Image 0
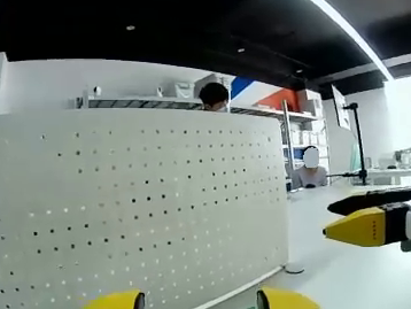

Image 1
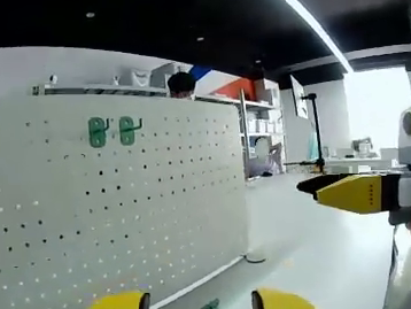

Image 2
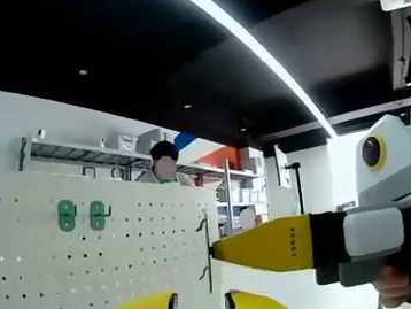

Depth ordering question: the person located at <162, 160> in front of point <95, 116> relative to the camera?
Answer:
Yes.
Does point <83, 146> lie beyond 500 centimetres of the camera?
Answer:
No.
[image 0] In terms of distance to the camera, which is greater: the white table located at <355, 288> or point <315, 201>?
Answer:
Point <315, 201>.
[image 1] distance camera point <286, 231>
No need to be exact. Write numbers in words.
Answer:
Seventy centimetres.
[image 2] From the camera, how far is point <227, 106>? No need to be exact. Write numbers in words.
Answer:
Three hundred ninety-seven centimetres.
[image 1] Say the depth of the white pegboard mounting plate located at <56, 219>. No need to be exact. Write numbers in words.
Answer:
Twenty-seven centimetres.
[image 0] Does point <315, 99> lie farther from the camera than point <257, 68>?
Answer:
Yes.
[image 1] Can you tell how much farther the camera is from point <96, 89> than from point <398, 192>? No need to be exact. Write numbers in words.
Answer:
Two hundred eighteen centimetres.
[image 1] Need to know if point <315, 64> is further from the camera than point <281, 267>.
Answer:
Yes.
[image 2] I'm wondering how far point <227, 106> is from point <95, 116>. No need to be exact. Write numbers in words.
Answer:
Two hundred eight centimetres.
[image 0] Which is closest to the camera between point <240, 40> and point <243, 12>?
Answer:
Point <243, 12>.
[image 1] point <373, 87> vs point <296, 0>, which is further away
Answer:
Point <373, 87>.
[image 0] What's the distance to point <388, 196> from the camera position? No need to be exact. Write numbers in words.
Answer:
Twenty centimetres.
